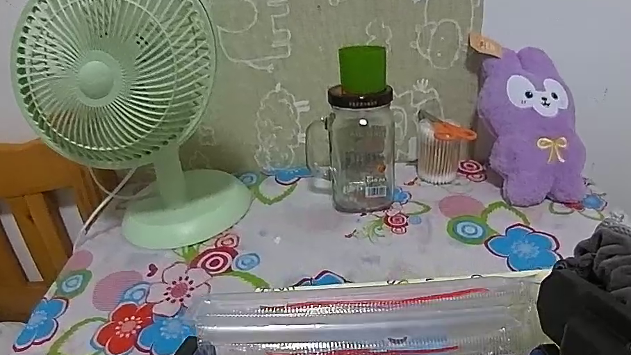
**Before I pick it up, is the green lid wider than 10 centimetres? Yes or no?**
No.

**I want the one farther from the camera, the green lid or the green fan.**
The green lid.

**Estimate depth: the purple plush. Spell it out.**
Fifty centimetres.

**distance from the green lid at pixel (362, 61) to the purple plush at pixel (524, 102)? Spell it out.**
Twenty-two centimetres.

